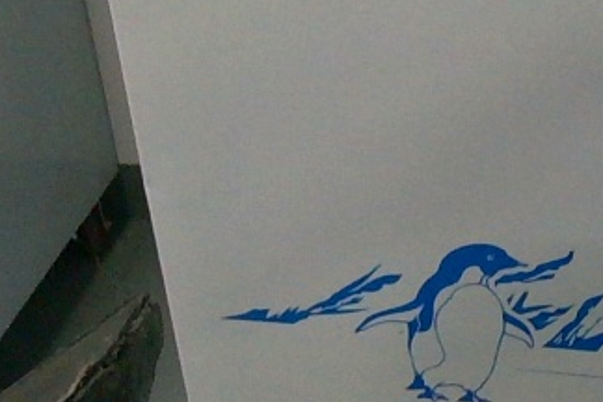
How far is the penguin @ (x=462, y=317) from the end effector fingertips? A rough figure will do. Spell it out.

Three hundred thirty-nine millimetres

